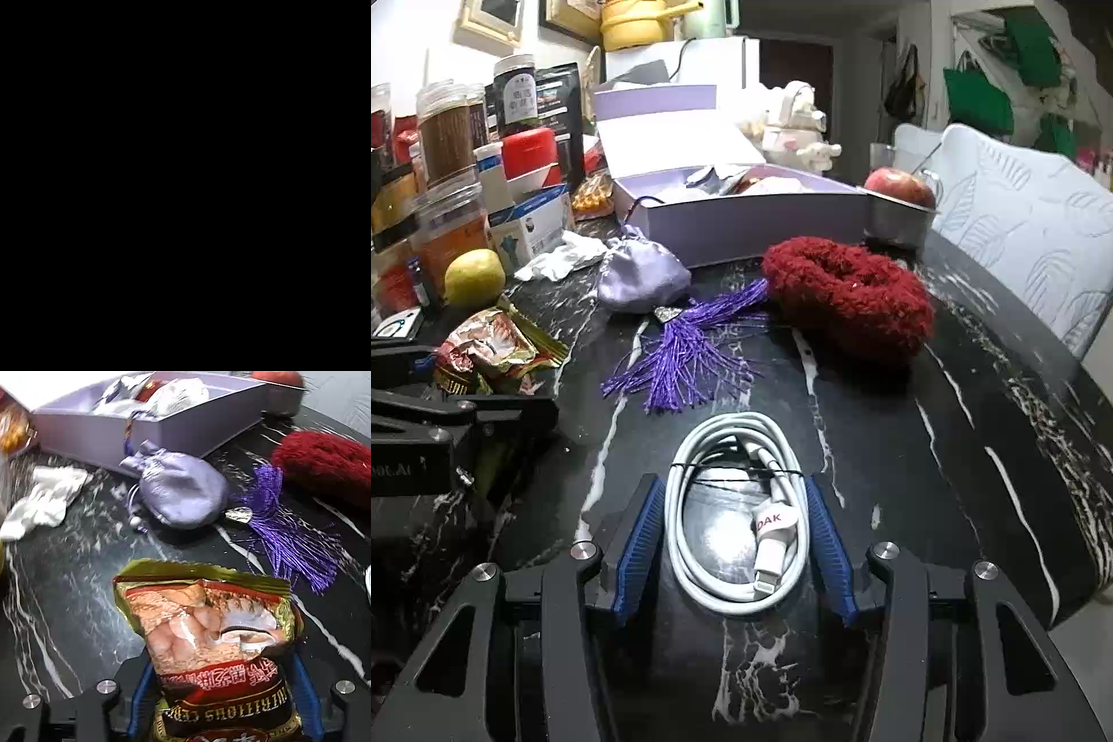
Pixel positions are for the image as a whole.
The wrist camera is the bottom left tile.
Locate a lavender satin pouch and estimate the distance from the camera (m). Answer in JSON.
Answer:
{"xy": [181, 491], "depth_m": 0.167}

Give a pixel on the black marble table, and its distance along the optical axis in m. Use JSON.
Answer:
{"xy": [73, 586], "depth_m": 0.154}

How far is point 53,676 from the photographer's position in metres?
0.116

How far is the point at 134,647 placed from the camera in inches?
5.00

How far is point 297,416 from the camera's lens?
0.359m

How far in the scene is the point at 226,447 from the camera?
10.43 inches

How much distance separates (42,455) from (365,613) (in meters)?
0.371

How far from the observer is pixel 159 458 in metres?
0.171

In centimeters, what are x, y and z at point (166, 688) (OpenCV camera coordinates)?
(-0.7, 4.0, 7.3)

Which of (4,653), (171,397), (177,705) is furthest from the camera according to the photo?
(171,397)

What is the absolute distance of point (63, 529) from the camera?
0.619 ft

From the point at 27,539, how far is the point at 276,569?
18.6 centimetres

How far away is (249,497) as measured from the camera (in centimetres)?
20.2

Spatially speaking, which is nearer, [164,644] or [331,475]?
[164,644]

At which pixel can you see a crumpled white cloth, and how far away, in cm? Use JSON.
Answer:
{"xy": [47, 500], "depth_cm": 19.3}

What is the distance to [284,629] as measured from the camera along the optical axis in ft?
0.281

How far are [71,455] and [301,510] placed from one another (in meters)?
0.250

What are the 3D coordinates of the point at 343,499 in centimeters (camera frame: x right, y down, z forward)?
(13.3, -5.1, 19.2)

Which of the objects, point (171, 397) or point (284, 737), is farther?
point (171, 397)

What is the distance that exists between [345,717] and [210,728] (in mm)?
42
